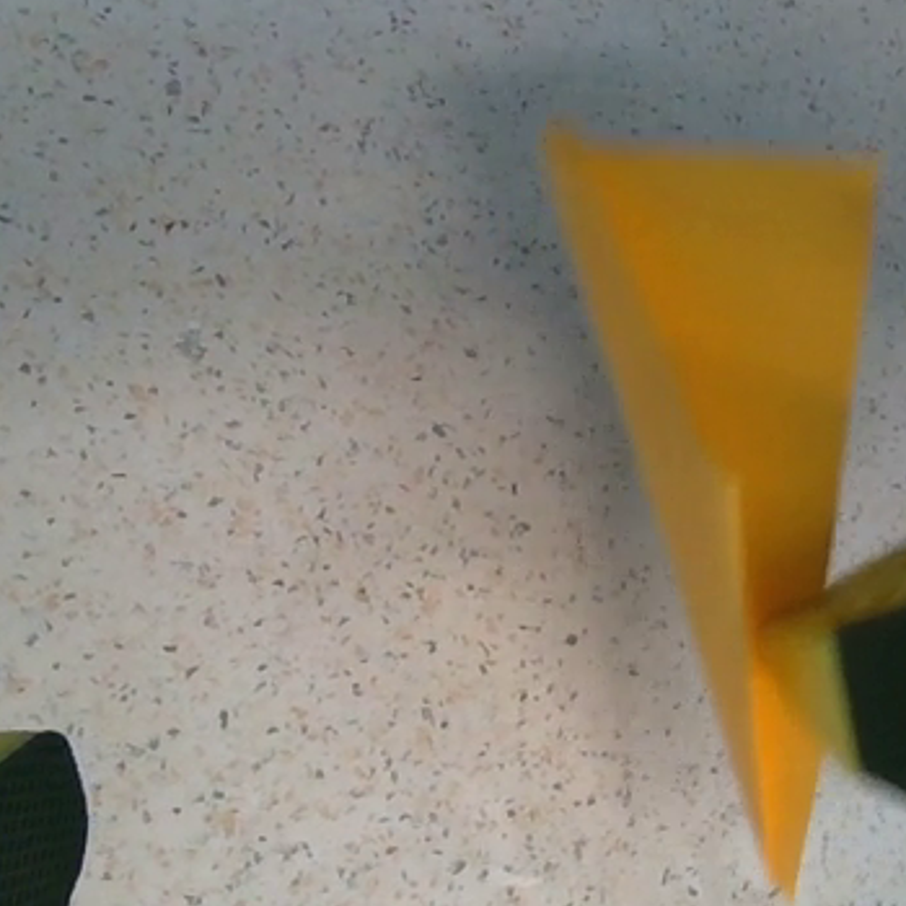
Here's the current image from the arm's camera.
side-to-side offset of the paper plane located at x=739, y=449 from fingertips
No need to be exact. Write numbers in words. Fifty-three millimetres to the right
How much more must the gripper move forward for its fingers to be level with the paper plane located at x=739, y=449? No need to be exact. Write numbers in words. One hundred fifty millimetres
